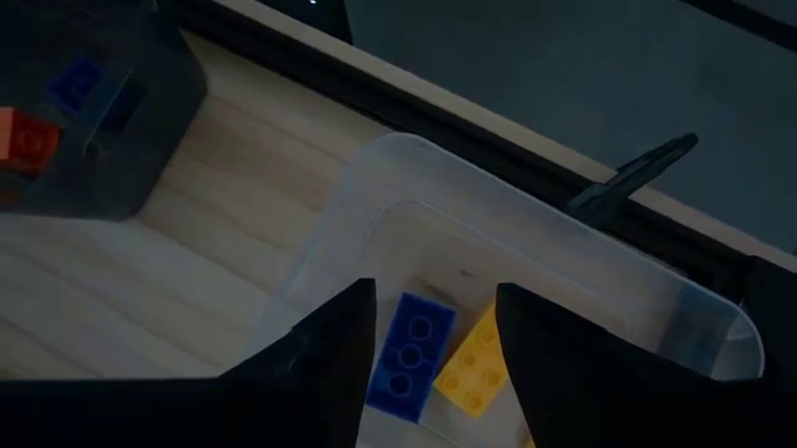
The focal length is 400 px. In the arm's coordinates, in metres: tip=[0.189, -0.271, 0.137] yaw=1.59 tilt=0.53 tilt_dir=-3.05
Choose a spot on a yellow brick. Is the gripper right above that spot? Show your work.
Yellow brick: at (471, 378)
Where the gripper would land: (429, 295)
Gap right in the image ≈ 0.022 m
Gap up in the image ≈ -0.045 m
Image right, in the arm's axes = (cos(yaw), sin(yaw)) = (cos(1.59), sin(1.59)) = (-0.019, 1.000)
Image up, in the arm's axes = (-sin(yaw), cos(yaw)) = (-1.000, -0.019)
Move = gap right × image right + gap up × image up = 0.022 × (-0.019, 1.000) + (-0.045) × (-1.000, -0.019) = (0.045, 0.023) m
Goal = tip + move = (0.189, -0.271) + (0.045, 0.023) = (0.234, -0.248) m
Length of the move = √(0.045² + 0.023²) = 0.051 m
Lined up (within 0.02 m)? 0.051 ≥ 0.02, so no
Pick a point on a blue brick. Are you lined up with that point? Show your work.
Blue brick: at (421, 324)
Where the gripper would land: (429, 295)
Gap right in the image ≈ -0.005 m
Gap up in the image ≈ -0.016 m
Image right, in the arm's axes = (cos(yaw), sin(yaw)) = (cos(1.59), sin(1.59)) = (-0.019, 1.000)
Image up, in the arm's axes = (-sin(yaw), cos(yaw)) = (-1.000, -0.019)
Move = gap right × image right + gap up × image up = -0.005 × (-0.019, 1.000) + (-0.016) × (-1.000, -0.019) = (0.016, -0.005) m
Goal = tip + move = (0.189, -0.271) + (0.016, -0.005) = (0.205, -0.276) m
Length of the move = √(0.016² + (-0.005)²) = 0.017 m
Lined up (within 0.02 m)? 0.017 < 0.02, so yes
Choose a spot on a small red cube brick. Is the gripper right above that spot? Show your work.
Small red cube brick: at (29, 135)
Where the gripper would land: (429, 295)
Gap right in the image ≈ -0.246 m
Gap up in the image ≈ 0.096 m
Image right, in the arm's axes = (cos(yaw), sin(yaw)) = (cos(1.59), sin(1.59)) = (-0.019, 1.000)
Image up, in the arm's axes = (-sin(yaw), cos(yaw)) = (-1.000, -0.019)
Move = gap right × image right + gap up × image up = -0.246 × (-0.019, 1.000) + 0.096 × (-1.000, -0.019) = (-0.091, -0.248) m
Goal = tip + move = (0.189, -0.271) + (-0.091, -0.248) = (0.098, -0.519) m
Length of the move = √((-0.091)² + (-0.248)²) = 0.264 m
Lined up (within 0.02 m)? 0.264 ≥ 0.02, so no
